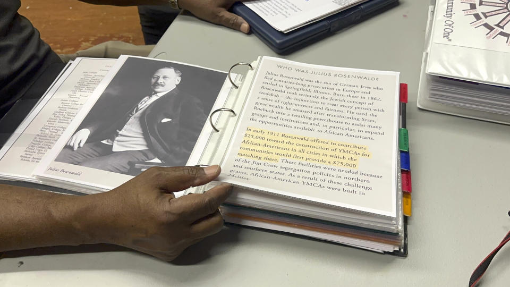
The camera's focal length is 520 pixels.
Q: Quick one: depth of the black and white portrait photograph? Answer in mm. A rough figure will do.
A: Approx. 681 millimetres
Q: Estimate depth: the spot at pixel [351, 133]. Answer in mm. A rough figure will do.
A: Approx. 611 millimetres
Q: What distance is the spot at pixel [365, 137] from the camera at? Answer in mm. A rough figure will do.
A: Approx. 606 millimetres
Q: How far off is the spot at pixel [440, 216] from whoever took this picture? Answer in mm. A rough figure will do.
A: Approx. 591 millimetres
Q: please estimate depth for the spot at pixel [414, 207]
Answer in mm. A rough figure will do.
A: Approx. 600 millimetres
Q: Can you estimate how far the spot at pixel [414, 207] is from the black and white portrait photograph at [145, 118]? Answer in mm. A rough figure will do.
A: Approx. 354 millimetres
